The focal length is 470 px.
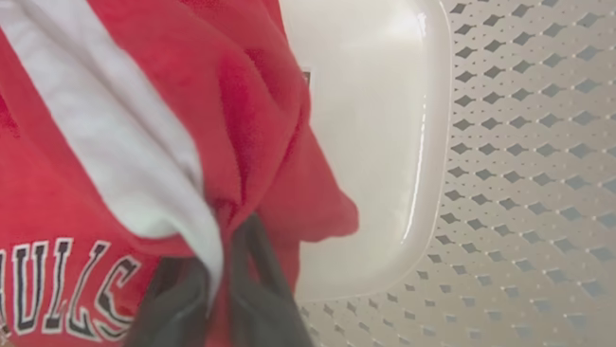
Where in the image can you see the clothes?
(82, 133)

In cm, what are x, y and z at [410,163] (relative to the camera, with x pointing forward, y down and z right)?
(29.2, -0.5, 5.9)

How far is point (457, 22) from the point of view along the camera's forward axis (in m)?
0.280

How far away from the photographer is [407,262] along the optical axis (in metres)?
0.290

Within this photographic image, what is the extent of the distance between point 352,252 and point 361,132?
7.1cm

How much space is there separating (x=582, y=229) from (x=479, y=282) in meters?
0.057

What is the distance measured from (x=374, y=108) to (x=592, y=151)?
11.0 cm

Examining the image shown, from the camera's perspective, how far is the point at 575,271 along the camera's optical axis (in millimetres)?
213

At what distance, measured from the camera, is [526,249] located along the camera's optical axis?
0.239m

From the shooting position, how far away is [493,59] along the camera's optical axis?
268 mm

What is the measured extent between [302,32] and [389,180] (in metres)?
0.100

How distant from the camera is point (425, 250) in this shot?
289 mm

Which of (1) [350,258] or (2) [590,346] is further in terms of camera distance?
(1) [350,258]

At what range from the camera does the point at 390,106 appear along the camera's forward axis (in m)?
0.288

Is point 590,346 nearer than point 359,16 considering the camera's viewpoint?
Yes

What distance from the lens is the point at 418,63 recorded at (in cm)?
29.1

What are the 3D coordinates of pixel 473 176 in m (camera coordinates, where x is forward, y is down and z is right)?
(0.276, 0.002, 0.090)

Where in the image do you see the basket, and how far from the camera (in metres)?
(574,57), 0.227 metres
